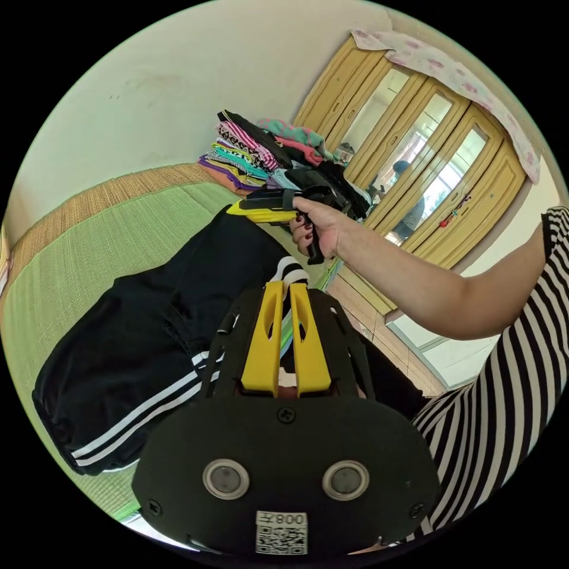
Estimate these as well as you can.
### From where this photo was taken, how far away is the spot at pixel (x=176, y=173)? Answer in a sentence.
Seen from the camera, the spot at pixel (x=176, y=173) lies at a depth of 74.5 centimeters.

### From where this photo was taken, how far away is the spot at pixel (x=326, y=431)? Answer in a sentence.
Seen from the camera, the spot at pixel (x=326, y=431) lies at a depth of 4.2 centimeters.

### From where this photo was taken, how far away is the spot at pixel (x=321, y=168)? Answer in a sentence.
Seen from the camera, the spot at pixel (x=321, y=168) lies at a depth of 110.3 centimeters.

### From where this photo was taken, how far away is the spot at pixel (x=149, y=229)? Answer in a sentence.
Seen from the camera, the spot at pixel (x=149, y=229) lies at a depth of 47.8 centimeters.

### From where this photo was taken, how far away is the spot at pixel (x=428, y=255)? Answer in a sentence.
Seen from the camera, the spot at pixel (x=428, y=255) lies at a depth of 147.9 centimeters.

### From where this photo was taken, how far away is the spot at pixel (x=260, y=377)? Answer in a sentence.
Seen from the camera, the spot at pixel (x=260, y=377) lies at a depth of 6.4 centimeters.

